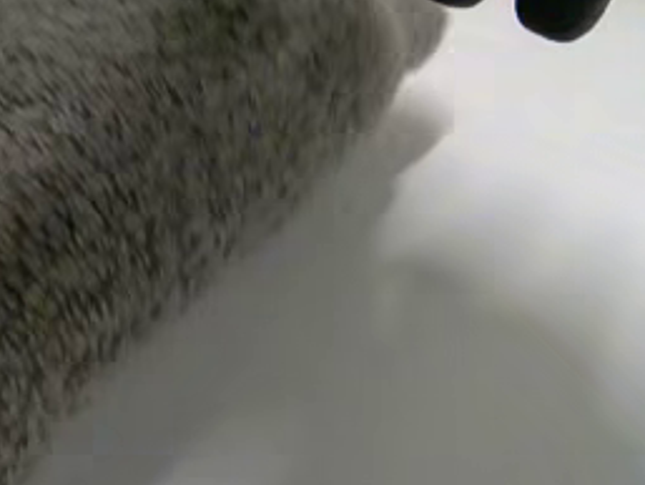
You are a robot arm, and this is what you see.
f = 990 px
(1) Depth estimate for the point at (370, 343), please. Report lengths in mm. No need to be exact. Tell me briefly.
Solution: Estimated at 283 mm.
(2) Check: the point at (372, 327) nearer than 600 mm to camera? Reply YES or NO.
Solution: YES
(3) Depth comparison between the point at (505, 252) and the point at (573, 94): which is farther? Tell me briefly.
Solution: I think the point at (573, 94).
